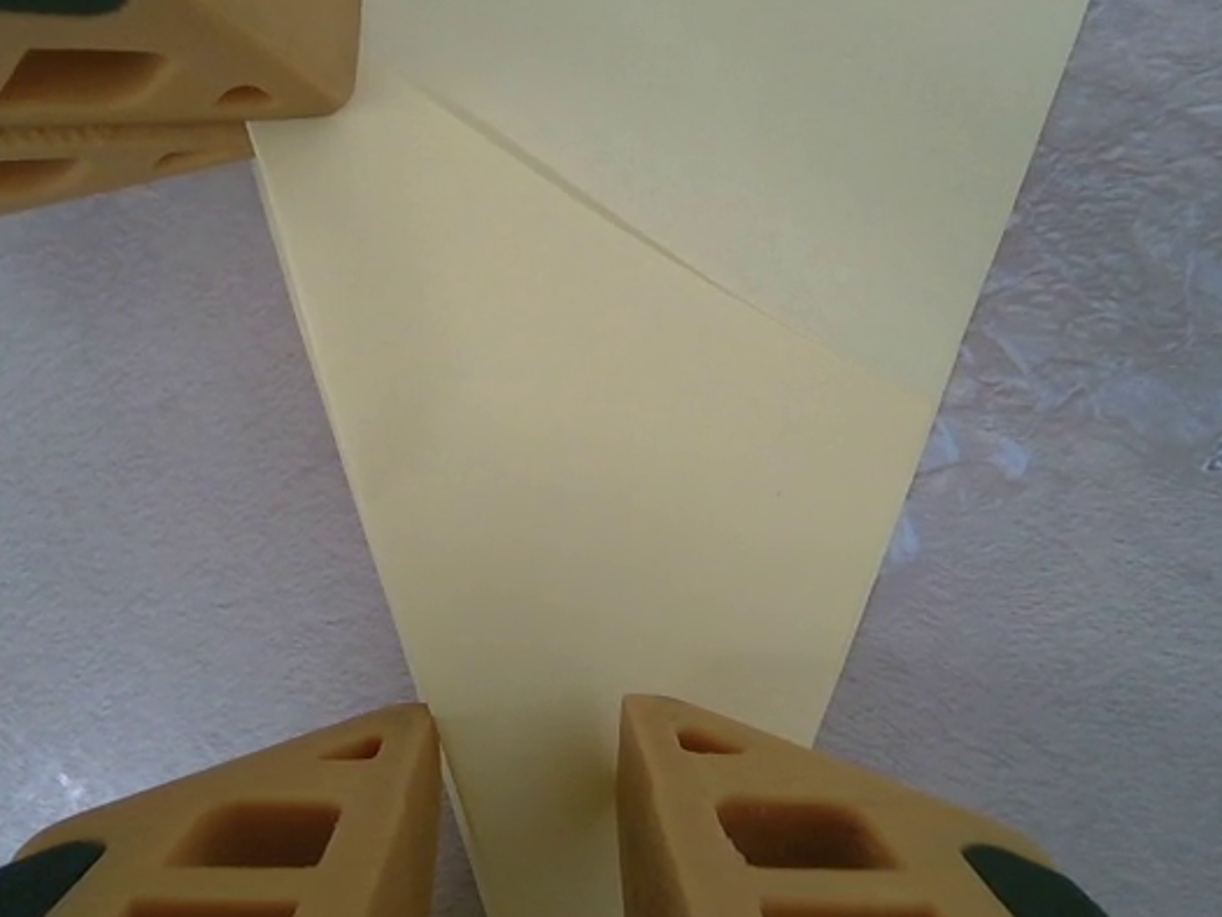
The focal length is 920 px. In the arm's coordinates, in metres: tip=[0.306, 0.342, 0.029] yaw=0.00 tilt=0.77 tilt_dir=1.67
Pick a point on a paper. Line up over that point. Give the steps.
Paper: pixel (673, 373)
Spot straight below the gripper: (544, 734)
Error right in the picture ≈ 0.017 m
Error up in the picture ≈ 0.043 m
Picture right, in the arm's axes = (cos(yaw), sin(yaw)) = (cos(0.00), sin(0.00)) = (1.000, 0.000)
Picture up, in the arm's axes = (-sin(yaw), cos(yaw)) = (0.000, 1.000)
Move = error right · picture right + error up · picture up = 0.017 · (1.000, 0.000) + 0.043 · (0.000, 1.000) = (0.017, 0.043) m
Goal = tip + move = (0.306, 0.342) + (0.017, 0.043) = (0.323, 0.385) m
Distance to move = √(0.017² + 0.043²) = 0.046 m
Already lined up (within 0.02 m)? 0.046 ≥ 0.02, so no
